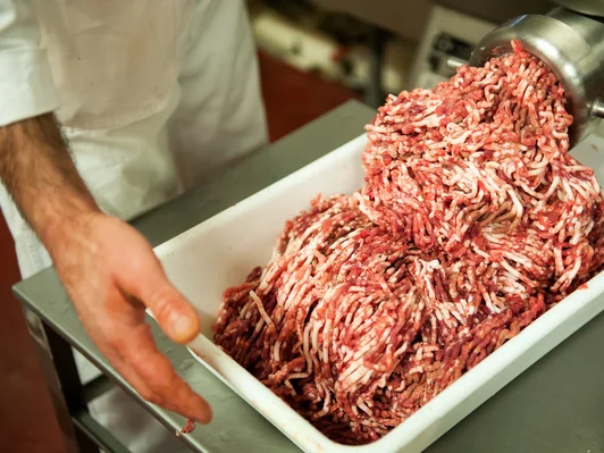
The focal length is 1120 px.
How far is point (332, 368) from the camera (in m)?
0.99
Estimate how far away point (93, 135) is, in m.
1.26
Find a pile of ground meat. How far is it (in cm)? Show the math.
Pixel: (426, 251)
Opposite edges: (279, 394), (569, 115)
Size in the image = sqrt((569 - 279)^2 + (394 - 115)^2) = 402 px
Physical size: about 37.0 cm
Depth = focal length * physical size / size in the image = 1120 * 37.0 / 402 = 103.1 cm
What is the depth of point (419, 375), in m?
0.98
